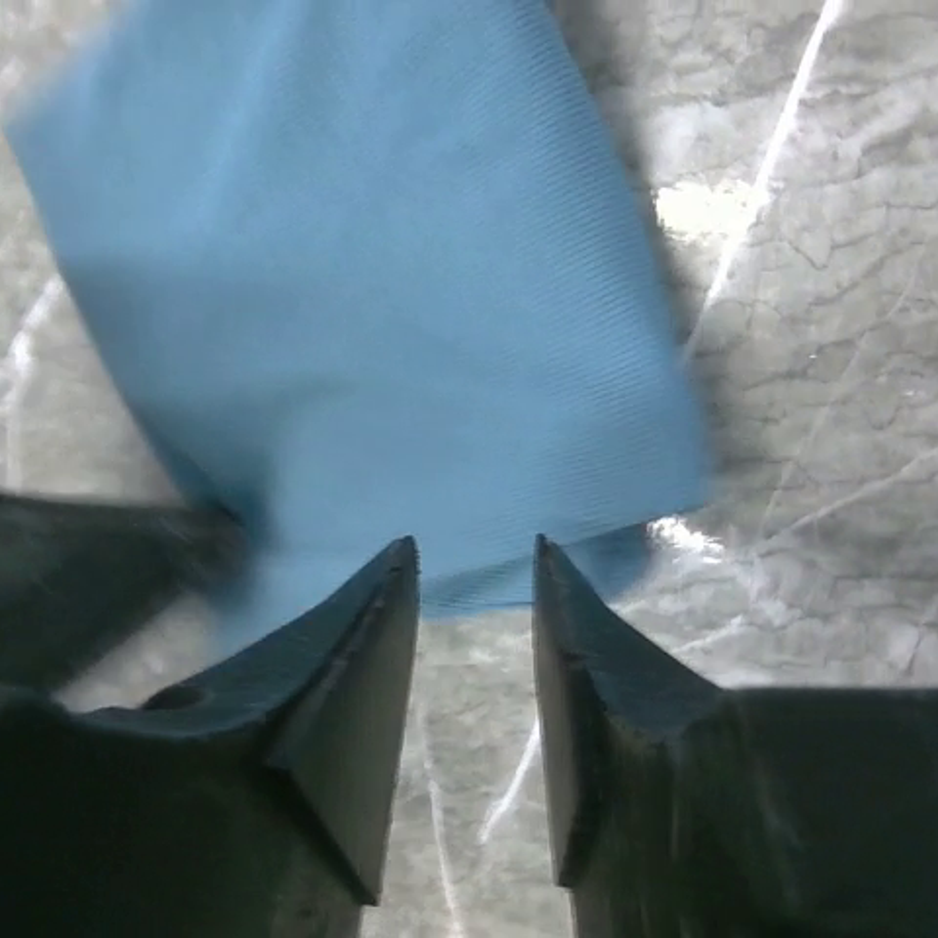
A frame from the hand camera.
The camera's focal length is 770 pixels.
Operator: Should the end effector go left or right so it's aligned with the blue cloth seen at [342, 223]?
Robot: left
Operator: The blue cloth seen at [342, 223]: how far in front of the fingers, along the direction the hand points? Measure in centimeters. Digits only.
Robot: 10.0
